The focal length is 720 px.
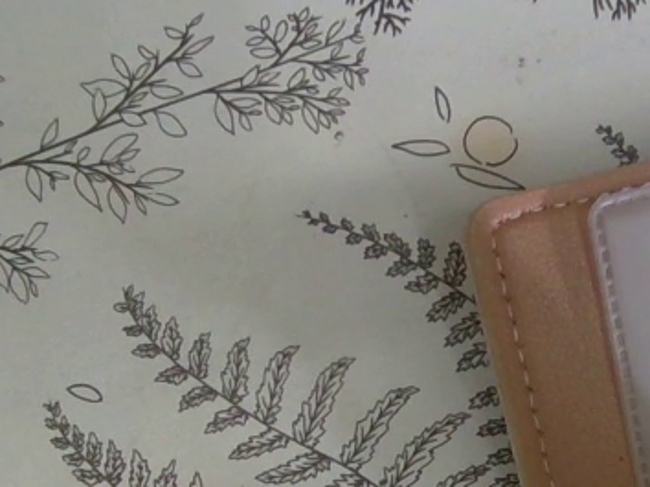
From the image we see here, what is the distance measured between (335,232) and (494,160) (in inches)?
0.97

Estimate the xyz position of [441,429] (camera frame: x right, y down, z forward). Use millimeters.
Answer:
(16, 26, 98)

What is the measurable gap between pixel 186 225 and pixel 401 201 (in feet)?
0.102

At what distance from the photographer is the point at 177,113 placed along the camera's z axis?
0.108m

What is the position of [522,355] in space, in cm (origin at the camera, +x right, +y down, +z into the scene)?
(2.7, 1.5, 9.4)

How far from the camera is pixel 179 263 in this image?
105 mm

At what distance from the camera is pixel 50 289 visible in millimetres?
107

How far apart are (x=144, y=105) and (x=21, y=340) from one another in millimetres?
39

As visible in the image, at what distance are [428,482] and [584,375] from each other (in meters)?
0.026

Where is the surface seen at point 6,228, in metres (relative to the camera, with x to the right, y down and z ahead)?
(-0.046, -0.002, 0.109)

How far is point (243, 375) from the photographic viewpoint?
0.102 meters

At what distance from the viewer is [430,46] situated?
0.104 meters

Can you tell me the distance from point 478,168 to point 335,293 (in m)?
0.027

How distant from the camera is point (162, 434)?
0.102 m

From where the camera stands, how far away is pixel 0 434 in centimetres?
10.5

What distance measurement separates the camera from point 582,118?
0.330 feet

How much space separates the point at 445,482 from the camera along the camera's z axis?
97 millimetres
